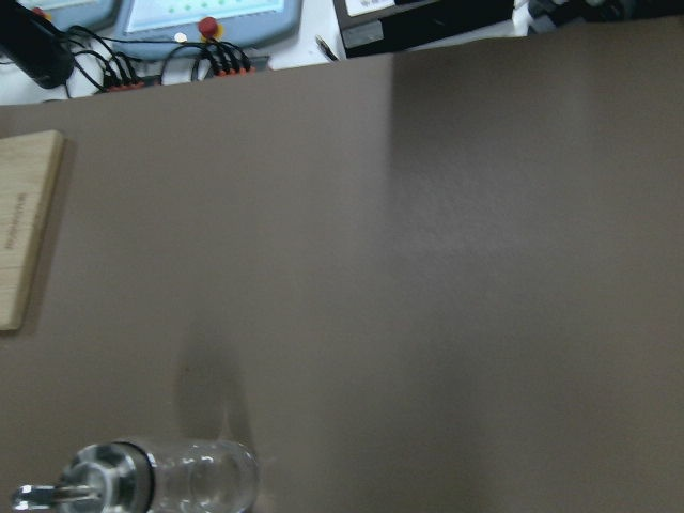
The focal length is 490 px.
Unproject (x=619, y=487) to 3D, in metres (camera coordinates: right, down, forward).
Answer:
(0.202, 0.170, 0.359)

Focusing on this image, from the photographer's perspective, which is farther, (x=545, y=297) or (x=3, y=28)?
(x=3, y=28)

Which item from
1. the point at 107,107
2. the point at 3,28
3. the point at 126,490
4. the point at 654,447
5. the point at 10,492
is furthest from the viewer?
the point at 3,28

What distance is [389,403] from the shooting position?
1.357 ft

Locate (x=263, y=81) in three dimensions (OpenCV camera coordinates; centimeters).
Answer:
(-9.2, -19.9, 56.8)

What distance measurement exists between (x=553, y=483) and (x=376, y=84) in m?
0.410

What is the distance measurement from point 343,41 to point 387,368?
1.417 ft

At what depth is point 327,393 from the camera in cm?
42.7

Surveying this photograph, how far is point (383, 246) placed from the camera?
46.6 cm

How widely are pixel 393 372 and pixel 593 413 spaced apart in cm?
15.7

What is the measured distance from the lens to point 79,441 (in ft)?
1.498

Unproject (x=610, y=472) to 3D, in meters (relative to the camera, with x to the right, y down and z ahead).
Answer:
(0.198, 0.161, 0.364)

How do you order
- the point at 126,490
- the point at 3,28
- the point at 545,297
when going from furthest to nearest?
the point at 3,28, the point at 545,297, the point at 126,490

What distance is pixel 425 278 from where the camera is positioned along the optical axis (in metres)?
0.446

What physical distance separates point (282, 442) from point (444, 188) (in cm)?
27.4

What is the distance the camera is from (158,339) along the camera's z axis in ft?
1.569

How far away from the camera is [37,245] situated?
1.782 feet

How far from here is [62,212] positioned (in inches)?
22.02

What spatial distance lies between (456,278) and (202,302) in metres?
0.244

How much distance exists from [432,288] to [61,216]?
1.381 feet

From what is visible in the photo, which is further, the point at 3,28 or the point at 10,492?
the point at 3,28

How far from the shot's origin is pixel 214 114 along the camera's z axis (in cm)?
56.6

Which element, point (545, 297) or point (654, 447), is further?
point (545, 297)
